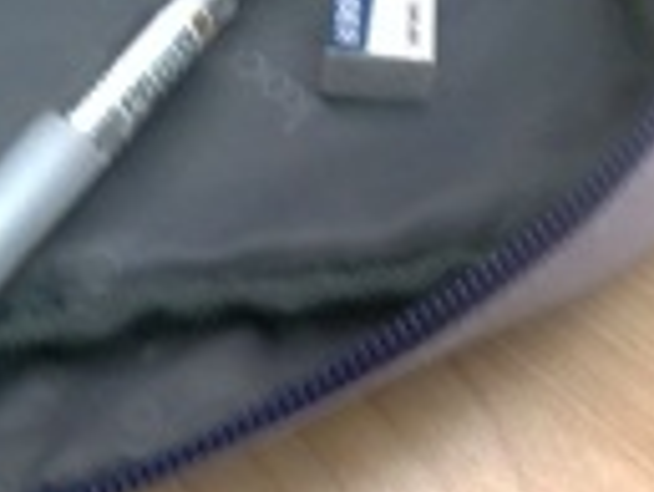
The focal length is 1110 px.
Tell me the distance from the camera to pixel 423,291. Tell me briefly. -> 15.5 cm or so.
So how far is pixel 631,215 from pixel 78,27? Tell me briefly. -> Somewhere around 9.7 cm.
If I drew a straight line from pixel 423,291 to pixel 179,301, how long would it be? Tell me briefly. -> Roughly 3.4 cm.
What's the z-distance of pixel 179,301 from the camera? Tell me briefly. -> 15.4 cm.
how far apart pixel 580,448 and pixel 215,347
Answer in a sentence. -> My estimate is 5.8 cm.
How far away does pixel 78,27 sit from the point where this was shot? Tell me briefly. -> 18.8 cm or so.
